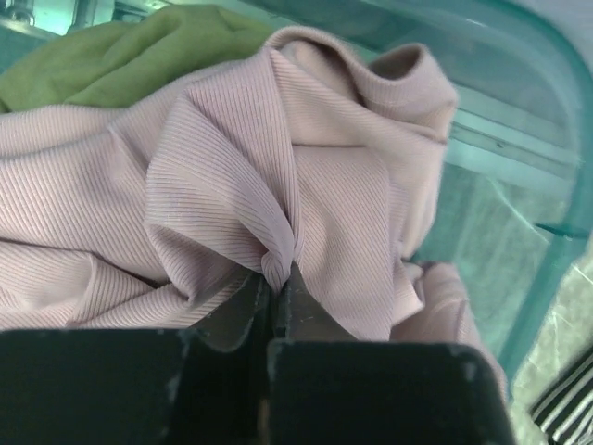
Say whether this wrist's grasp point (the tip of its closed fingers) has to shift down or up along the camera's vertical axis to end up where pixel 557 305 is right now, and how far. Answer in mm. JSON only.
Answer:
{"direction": "down", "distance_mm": 46}

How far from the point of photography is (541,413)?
308 millimetres

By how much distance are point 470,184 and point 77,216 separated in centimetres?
22.5

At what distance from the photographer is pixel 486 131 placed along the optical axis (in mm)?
231

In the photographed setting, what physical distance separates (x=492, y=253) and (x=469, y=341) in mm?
102

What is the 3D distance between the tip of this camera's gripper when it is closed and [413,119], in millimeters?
84

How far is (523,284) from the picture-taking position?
0.271 meters

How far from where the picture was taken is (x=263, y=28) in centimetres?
15.4

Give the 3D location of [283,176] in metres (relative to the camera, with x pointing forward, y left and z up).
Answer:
(0.130, 0.004, 0.017)

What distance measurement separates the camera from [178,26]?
0.457ft

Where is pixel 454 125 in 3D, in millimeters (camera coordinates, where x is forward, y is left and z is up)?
(228, -101, 63)

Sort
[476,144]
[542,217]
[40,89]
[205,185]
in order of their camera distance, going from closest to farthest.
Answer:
1. [205,185]
2. [40,89]
3. [476,144]
4. [542,217]

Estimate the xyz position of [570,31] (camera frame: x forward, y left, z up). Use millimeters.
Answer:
(130, -100, 70)

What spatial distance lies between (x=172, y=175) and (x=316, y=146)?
0.061 meters

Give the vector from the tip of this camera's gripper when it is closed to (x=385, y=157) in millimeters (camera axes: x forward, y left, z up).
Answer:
(6, -45, 47)

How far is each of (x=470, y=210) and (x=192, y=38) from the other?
20.1 cm

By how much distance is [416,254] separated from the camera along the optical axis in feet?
0.817

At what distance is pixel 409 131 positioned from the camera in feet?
0.494

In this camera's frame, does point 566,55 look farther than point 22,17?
No

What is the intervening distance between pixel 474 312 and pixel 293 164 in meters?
0.216

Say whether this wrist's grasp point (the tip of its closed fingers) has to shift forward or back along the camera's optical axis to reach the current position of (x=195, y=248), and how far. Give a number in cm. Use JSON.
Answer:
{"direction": "back", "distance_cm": 2.0}

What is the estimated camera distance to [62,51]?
0.496 ft

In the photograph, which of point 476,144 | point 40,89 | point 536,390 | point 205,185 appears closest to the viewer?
point 205,185

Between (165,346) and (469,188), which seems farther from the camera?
(469,188)

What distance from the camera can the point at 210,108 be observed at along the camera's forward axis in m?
0.123

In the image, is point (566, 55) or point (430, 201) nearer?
point (566, 55)
